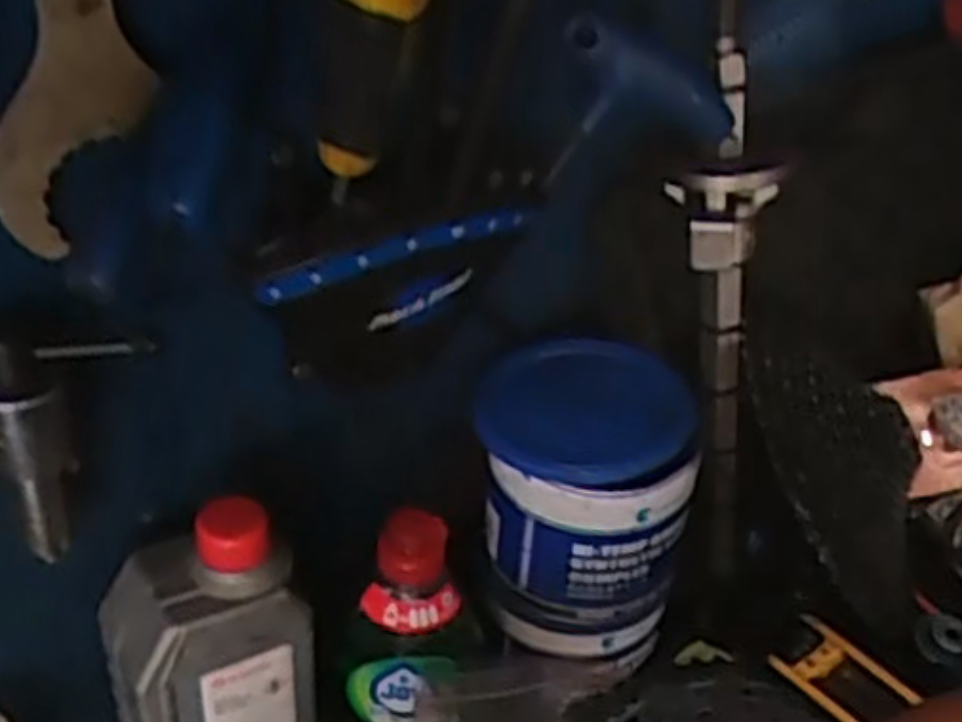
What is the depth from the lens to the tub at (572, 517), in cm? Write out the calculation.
Opposite edges: (586, 339), (586, 660)
Real size parallel to the image plane ≈ 16.2 cm
Size in the image = 660 - 339 = 321 px
Focal length ≈ 1250 px
Depth = focal length · real size / size in the image = 1250 · 16.2 / 321 = 63.1 cm
